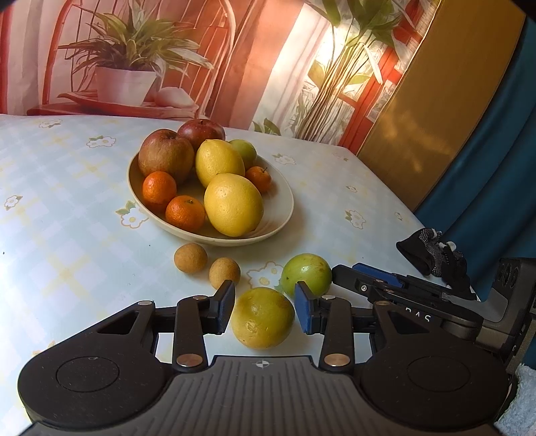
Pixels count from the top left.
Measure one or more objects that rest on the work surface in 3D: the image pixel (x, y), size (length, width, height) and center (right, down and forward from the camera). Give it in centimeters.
small brown round fruit: [190, 258], [2.6, 2.0, 2.3], [-6.6, 3.7, 20.1] cm

